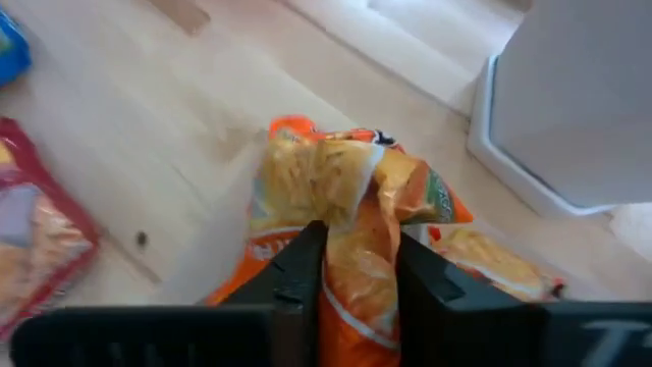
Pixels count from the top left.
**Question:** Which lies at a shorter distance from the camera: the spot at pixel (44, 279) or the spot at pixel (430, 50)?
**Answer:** the spot at pixel (44, 279)

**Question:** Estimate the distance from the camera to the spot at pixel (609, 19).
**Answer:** approximately 11.8 centimeters

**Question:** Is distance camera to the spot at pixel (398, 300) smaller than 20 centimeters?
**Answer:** yes

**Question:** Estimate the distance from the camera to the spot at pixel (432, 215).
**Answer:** approximately 10.0 centimeters

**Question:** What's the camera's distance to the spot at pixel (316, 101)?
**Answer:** approximately 23.8 centimeters

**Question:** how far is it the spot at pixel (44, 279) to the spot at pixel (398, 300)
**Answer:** approximately 19.9 centimeters

